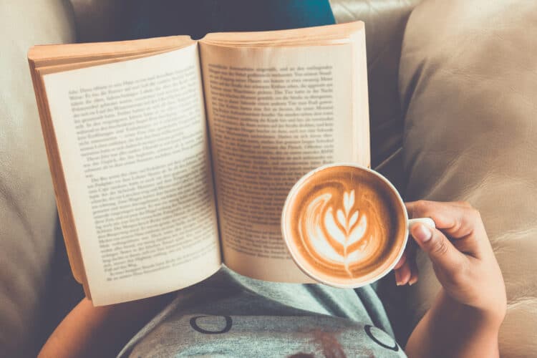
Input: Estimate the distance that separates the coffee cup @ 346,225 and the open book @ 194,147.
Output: about 12.6 cm
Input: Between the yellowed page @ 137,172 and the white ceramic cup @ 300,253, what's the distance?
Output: about 13.2 cm
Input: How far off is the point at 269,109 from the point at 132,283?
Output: about 17.0 cm
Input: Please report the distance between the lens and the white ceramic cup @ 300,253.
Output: about 49.7 cm
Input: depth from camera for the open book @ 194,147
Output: about 52.7 cm
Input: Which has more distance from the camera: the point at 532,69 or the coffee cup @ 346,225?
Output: the point at 532,69
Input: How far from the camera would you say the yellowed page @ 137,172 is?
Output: about 51.6 cm
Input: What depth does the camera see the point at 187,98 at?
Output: about 51.4 cm
